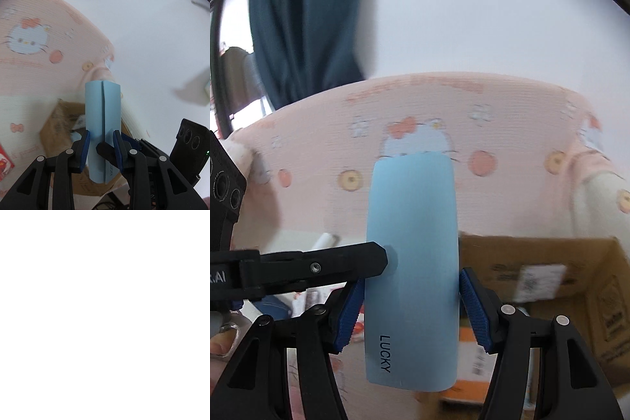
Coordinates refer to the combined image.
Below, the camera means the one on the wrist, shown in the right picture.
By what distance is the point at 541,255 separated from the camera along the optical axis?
0.825ft

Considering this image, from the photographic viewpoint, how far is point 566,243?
0.236 meters

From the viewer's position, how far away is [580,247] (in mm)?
234

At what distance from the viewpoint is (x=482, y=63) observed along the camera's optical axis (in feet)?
1.488

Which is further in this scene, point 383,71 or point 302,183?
point 302,183

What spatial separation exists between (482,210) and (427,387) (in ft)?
1.584

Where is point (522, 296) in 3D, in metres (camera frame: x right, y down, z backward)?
(0.181, 0.149, -0.290)

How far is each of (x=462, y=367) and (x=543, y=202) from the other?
468 millimetres

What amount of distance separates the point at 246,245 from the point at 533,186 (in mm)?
1004

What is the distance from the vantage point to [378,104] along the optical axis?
463 millimetres

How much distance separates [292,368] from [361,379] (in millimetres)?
150

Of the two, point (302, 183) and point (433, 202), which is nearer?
point (433, 202)

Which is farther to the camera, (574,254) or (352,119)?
(352,119)

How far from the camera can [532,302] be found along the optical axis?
337 mm

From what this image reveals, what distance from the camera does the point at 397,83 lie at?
442mm

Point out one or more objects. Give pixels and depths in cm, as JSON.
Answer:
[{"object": "open cardboard box", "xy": [572, 291], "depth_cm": 27.3}]

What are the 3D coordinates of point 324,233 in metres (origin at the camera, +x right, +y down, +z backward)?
(-0.277, 0.067, -0.527)

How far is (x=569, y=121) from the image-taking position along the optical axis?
385mm
